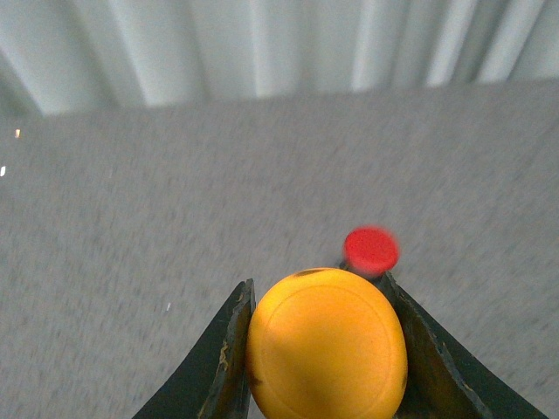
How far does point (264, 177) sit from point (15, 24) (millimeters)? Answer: Around 357 millimeters.
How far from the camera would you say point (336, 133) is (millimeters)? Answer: Approximately 454 millimeters.
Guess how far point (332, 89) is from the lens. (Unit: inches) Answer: That's 20.7 inches.
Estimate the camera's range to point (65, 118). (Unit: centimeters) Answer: 51.0 centimeters from the camera.
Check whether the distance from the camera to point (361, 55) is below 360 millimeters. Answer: No.
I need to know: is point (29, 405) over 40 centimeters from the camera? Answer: No.
